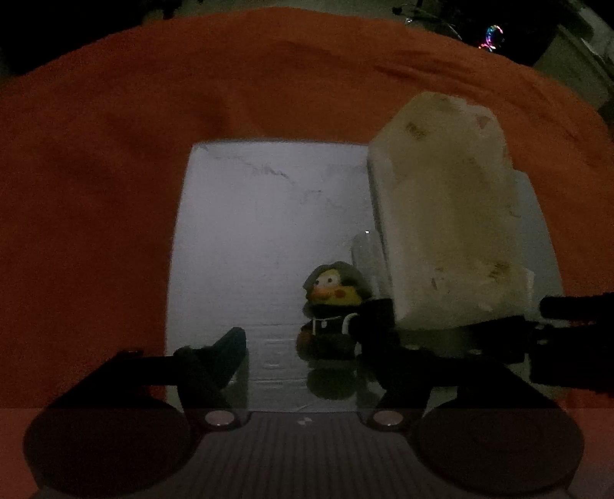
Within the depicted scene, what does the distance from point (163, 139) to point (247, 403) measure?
0.249 m

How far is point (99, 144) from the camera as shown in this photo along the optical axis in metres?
0.229

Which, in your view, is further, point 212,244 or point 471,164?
point 212,244

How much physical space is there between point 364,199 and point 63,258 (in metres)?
0.274

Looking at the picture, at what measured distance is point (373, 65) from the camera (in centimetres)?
30.2

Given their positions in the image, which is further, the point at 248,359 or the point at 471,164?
the point at 248,359

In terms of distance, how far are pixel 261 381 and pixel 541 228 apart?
302mm

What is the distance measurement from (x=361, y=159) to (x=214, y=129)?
14.7 centimetres

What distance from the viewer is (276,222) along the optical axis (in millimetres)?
192

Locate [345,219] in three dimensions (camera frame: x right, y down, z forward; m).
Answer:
(0.027, -0.032, 0.197)

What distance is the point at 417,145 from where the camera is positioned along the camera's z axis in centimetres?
16.1

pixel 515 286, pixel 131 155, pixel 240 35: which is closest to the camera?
pixel 515 286

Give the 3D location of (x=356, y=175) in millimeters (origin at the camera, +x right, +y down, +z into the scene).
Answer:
(39, -69, 211)

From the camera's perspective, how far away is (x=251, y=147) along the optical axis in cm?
20.9

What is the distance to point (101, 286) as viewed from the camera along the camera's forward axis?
190 mm

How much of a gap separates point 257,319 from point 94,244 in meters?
0.168

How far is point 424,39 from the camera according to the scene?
345 millimetres

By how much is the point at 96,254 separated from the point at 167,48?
0.320 meters

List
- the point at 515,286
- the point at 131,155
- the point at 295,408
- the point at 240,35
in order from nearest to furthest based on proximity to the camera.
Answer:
the point at 515,286 → the point at 295,408 → the point at 131,155 → the point at 240,35

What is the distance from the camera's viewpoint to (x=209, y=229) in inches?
7.31

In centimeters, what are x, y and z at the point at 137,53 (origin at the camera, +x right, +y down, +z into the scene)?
(-25.8, -32.2, 28.1)

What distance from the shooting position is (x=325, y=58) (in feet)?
0.977
